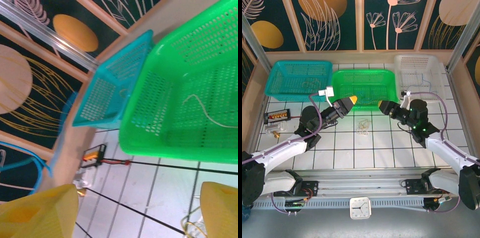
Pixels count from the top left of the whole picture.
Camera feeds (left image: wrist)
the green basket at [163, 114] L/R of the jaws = right
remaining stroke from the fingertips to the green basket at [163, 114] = 33 cm
